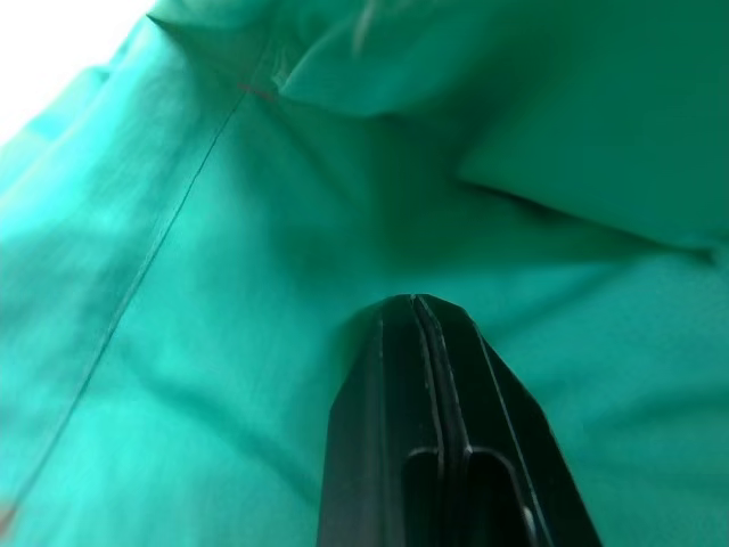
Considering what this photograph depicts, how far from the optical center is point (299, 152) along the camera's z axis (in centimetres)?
10.5

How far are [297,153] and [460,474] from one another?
7.7 centimetres

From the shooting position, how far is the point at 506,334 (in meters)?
0.093

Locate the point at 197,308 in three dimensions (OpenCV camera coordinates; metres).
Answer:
(-0.033, 0.007, 0.092)

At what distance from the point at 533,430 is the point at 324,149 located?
0.073 metres

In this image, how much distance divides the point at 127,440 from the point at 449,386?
59 mm

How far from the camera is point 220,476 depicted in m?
0.079

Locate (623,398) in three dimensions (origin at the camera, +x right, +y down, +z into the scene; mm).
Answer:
(52, 25, 87)

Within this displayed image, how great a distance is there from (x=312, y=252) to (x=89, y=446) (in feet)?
0.181

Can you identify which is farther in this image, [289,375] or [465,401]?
[289,375]

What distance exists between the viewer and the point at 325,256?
9.9cm

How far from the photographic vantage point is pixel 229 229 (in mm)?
100

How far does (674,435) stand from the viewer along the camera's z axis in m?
0.083

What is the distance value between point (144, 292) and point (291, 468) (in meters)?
0.046

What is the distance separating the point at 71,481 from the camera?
0.249 feet

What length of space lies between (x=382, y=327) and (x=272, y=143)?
0.185ft

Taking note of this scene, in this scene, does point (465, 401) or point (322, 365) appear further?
point (322, 365)

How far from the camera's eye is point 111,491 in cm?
7.6

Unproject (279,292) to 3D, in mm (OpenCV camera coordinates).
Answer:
(-17, 4, 95)

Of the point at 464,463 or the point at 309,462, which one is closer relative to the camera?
the point at 464,463

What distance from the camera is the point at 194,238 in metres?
0.098
